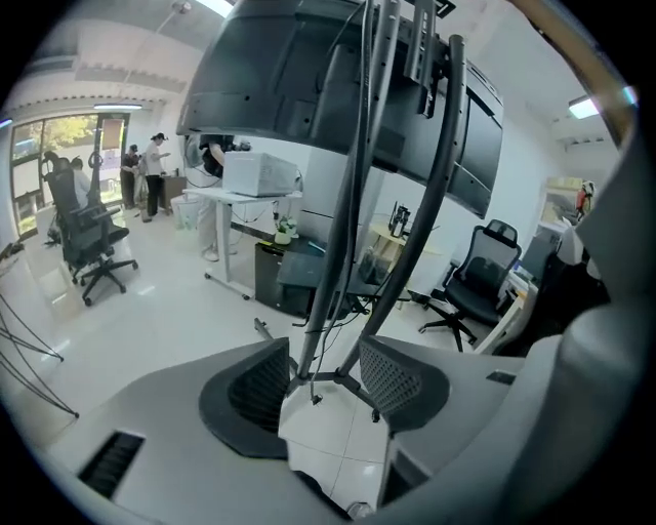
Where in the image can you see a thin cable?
[320,359]

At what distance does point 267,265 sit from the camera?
953 mm

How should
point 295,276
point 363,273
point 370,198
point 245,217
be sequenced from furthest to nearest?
point 245,217, point 370,198, point 363,273, point 295,276

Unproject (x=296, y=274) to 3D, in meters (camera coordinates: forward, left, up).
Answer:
(0.486, 0.090, -0.050)

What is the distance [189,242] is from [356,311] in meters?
2.155

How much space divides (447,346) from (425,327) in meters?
0.302

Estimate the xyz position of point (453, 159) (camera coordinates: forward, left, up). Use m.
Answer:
(0.266, -0.305, 0.236)

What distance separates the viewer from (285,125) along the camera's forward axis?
0.299 m

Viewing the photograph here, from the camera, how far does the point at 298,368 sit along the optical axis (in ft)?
1.945

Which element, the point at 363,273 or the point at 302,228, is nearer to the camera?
the point at 363,273

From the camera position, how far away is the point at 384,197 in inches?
54.10

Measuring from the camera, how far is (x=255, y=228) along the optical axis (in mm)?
2159

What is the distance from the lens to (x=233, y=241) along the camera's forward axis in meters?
1.921

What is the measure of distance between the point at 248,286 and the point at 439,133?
1.508 metres

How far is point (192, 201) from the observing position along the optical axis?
1.849 meters

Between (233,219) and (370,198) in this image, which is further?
(233,219)

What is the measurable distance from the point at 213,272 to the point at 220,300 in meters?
0.328

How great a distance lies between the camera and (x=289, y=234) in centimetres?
101.6
